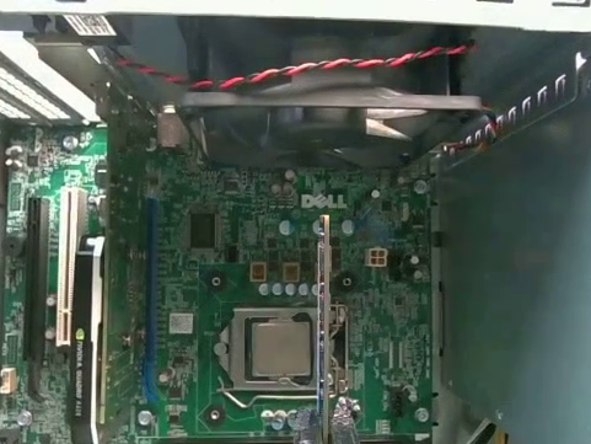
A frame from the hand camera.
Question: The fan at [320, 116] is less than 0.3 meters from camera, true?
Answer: Yes.

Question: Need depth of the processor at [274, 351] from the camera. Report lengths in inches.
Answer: About 10.5 inches.

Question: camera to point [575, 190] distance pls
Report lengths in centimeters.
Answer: Estimated at 16.2 centimeters.

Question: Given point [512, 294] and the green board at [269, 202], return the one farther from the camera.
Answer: The green board at [269, 202], I'd say.

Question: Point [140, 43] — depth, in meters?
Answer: Somewhere near 0.152 meters.

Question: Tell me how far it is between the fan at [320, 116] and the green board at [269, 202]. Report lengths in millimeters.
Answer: It comes to 115 millimeters.

